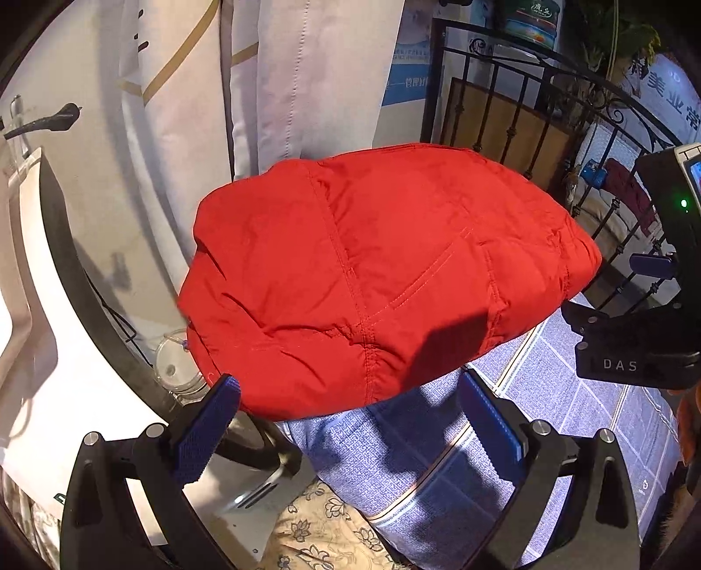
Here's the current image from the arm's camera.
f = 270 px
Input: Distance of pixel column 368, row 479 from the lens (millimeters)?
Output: Somewhere near 295 mm.
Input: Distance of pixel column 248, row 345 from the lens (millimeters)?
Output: Somewhere near 191 mm.
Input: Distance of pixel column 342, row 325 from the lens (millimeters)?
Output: Somewhere near 198 mm.
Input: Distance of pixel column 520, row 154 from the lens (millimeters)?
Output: Somewhere near 706 mm.
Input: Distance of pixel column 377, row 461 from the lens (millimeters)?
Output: Somewhere near 303 mm.
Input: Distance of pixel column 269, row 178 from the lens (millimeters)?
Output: Somewhere near 246 mm.
